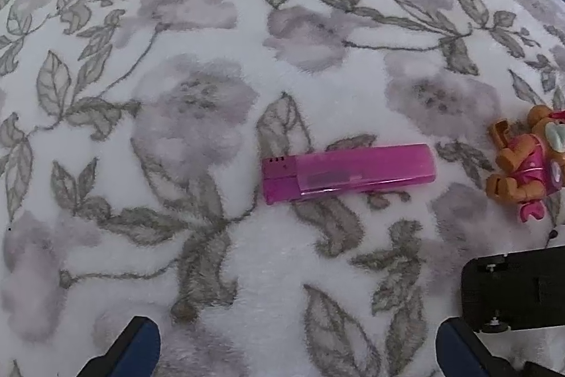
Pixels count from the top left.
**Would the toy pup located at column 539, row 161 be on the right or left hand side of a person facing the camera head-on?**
left

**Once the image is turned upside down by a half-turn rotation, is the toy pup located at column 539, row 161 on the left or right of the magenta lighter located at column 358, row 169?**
left

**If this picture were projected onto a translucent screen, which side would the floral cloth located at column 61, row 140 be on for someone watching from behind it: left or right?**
right

